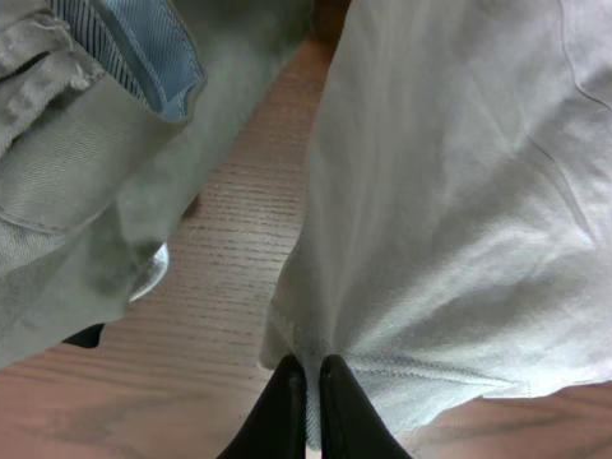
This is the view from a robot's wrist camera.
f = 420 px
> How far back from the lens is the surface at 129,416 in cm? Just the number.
25.9
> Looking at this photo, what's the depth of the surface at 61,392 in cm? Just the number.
25.5
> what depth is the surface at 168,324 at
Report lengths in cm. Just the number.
23.6
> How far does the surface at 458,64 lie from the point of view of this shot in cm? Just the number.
18.3
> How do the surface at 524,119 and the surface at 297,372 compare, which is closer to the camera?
surface at 297,372
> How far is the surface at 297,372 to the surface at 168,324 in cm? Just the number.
17.3
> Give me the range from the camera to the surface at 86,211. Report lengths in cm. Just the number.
9.2
